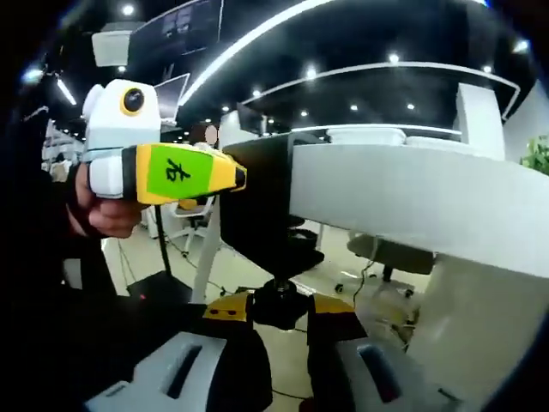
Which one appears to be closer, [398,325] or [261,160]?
[261,160]

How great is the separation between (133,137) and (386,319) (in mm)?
1221

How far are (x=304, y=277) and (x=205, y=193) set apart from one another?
135.3 cm

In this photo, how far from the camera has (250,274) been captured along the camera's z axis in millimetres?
1276

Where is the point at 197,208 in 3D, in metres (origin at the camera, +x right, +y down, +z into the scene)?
(-0.718, 0.014, 1.419)

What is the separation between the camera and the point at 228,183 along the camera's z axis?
0.207ft

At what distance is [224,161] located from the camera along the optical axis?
0.061 m

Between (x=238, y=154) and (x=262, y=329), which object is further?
(x=262, y=329)

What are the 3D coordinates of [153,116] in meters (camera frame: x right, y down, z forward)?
(-0.108, -0.076, 0.110)

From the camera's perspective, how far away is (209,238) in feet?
2.092

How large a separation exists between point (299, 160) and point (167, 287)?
112.7 centimetres

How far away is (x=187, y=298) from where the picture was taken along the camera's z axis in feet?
2.559

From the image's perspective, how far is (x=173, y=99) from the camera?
55.2 cm

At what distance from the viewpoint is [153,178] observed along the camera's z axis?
0.057 metres

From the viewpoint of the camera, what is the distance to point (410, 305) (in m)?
0.854

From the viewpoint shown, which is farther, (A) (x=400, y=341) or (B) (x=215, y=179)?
(A) (x=400, y=341)

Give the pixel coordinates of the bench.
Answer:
[412,193]

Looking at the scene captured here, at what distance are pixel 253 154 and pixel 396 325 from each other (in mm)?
1154
